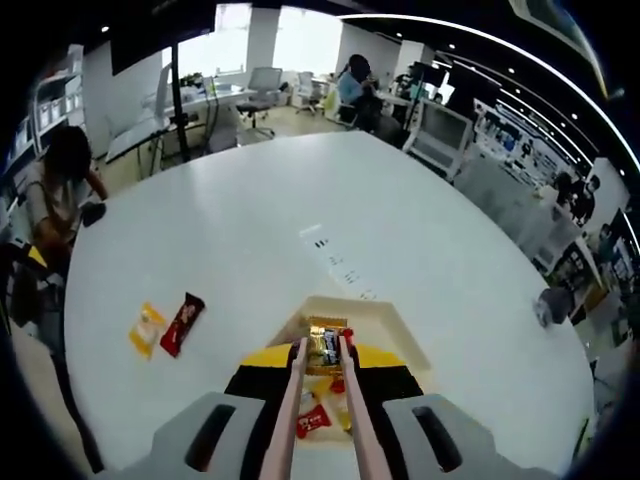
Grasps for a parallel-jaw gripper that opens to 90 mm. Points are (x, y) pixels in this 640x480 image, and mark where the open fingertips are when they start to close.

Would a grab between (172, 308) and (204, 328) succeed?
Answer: Yes

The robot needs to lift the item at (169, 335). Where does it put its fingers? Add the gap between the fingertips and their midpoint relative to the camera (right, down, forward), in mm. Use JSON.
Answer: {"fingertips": [[172, 310], [199, 332]], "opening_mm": 60, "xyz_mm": [-198, 107, 241]}

